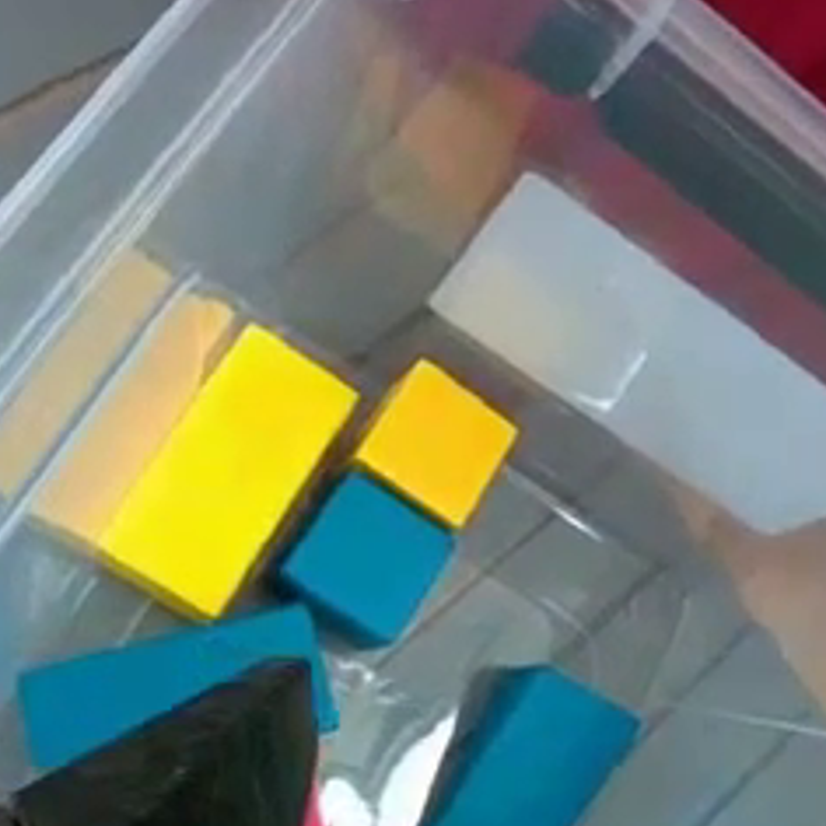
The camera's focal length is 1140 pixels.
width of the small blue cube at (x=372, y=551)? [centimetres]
3.2 centimetres
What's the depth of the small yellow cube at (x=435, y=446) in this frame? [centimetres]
28.1 centimetres
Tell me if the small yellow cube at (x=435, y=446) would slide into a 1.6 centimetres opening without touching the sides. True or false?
false
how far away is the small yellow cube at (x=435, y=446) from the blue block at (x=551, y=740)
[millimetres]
83 millimetres
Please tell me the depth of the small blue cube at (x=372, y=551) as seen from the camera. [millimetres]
270 millimetres
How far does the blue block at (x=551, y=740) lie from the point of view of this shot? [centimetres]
29.8 centimetres
